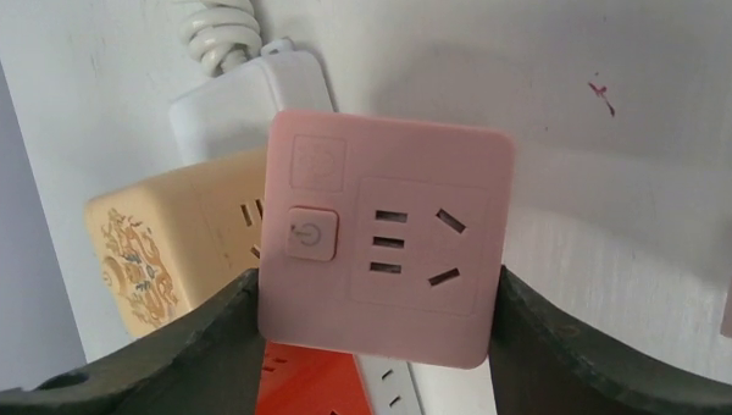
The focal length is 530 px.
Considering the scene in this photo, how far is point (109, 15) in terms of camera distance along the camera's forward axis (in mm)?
313

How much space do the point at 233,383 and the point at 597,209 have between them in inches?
4.63

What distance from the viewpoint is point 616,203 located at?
15.8 centimetres

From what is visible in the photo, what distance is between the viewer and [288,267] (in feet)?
0.423

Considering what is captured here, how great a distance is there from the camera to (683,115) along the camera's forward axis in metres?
0.139

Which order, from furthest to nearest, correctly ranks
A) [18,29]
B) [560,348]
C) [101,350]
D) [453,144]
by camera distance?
[101,350] → [18,29] → [453,144] → [560,348]

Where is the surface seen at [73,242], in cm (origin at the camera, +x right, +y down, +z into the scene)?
(-25.4, 3.0, 46.6)

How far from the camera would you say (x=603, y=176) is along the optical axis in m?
0.158

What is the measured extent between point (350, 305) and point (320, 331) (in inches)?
0.40

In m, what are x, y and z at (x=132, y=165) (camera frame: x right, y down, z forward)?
(-0.152, -0.028, 0.350)

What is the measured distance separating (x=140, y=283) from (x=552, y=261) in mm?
138

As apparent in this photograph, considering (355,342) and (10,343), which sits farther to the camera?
(10,343)

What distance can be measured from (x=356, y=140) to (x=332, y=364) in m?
0.106

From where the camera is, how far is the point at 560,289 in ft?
0.586

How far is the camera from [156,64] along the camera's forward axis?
0.296 m

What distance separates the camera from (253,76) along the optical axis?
0.669 feet

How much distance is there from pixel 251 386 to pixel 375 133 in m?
0.066

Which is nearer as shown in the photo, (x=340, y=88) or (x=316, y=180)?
(x=316, y=180)

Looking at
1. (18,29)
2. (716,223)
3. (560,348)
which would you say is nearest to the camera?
(560,348)

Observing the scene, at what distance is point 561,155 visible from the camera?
16.4 cm

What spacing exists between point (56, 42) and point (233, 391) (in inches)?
13.78

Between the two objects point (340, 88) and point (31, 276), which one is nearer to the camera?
point (340, 88)

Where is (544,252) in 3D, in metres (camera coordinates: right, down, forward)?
(0.061, 0.015, 0.178)
